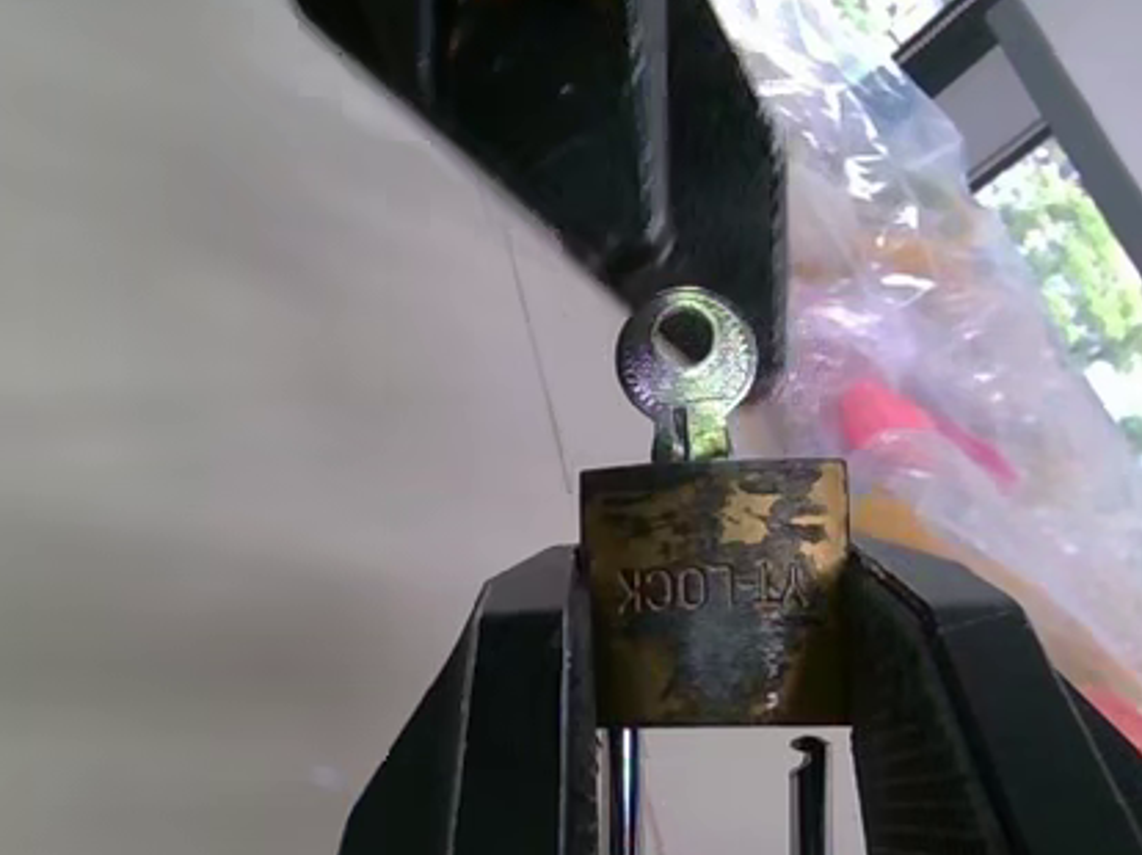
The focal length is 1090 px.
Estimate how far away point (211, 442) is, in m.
0.262
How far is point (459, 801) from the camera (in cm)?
6.5
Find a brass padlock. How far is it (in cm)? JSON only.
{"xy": [715, 588], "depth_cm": 9.3}
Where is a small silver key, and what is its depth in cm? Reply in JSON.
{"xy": [685, 368], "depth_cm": 10.0}
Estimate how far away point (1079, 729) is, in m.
0.066
